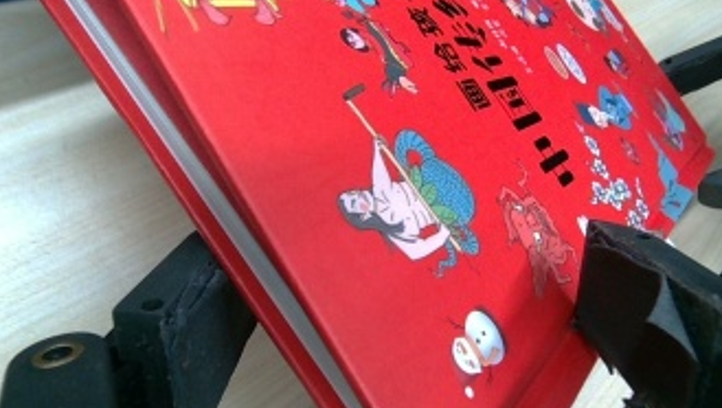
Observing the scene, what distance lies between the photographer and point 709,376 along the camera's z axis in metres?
0.064

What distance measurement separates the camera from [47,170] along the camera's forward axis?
154mm

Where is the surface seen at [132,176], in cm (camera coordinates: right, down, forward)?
(-7.6, -0.9, 16.2)

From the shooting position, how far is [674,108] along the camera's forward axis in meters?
0.232

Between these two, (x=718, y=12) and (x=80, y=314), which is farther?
(x=718, y=12)

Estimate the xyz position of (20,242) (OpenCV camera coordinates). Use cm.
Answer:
(-10.0, 1.1, 14.2)

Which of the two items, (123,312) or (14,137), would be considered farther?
(14,137)

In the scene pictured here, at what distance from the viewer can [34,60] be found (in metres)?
0.170

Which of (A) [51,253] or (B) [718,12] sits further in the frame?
(B) [718,12]

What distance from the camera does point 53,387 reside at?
5.7 cm

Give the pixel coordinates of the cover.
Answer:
[407, 161]

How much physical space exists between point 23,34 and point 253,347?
138 millimetres

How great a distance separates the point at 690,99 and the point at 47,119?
34.9cm

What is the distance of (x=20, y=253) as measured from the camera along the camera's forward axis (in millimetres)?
141

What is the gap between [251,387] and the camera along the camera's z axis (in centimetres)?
14.3

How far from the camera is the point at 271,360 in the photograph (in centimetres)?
14.8

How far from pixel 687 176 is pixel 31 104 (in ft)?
0.851

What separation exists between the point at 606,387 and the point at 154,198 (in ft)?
0.604
